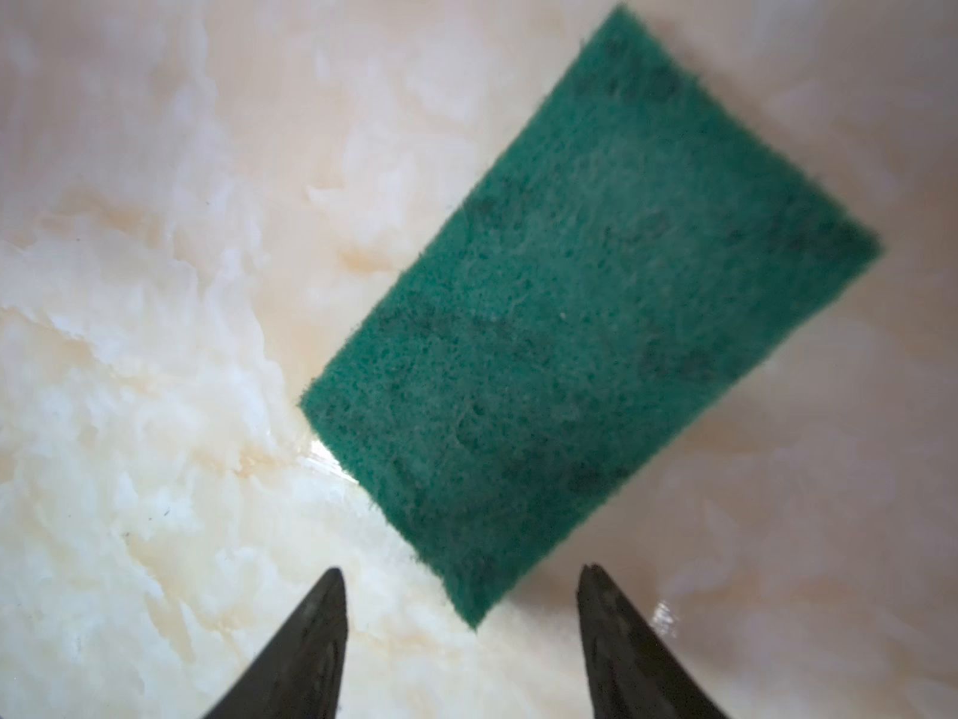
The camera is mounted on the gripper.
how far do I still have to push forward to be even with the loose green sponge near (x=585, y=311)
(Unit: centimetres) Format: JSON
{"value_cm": 2.7}

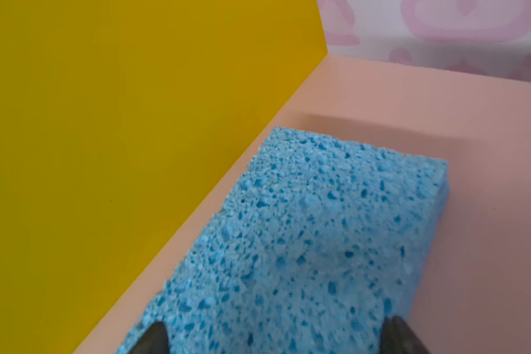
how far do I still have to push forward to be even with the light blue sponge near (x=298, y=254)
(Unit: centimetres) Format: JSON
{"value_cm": 2.4}

